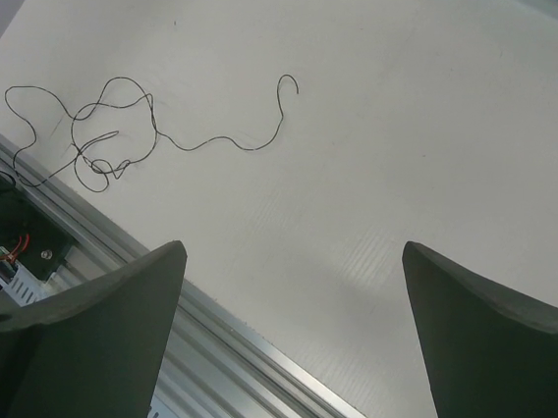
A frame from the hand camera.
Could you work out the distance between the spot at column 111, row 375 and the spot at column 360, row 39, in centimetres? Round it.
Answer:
Roughly 45 centimetres.
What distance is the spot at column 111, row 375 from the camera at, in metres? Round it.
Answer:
Depth: 0.09 metres.
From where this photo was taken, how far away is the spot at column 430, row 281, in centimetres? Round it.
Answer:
Depth: 12 centimetres.
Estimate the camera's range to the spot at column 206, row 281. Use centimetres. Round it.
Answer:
About 45 centimetres.
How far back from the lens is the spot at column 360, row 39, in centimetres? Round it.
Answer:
Approximately 45 centimetres.
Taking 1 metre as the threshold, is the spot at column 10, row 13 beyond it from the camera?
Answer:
no
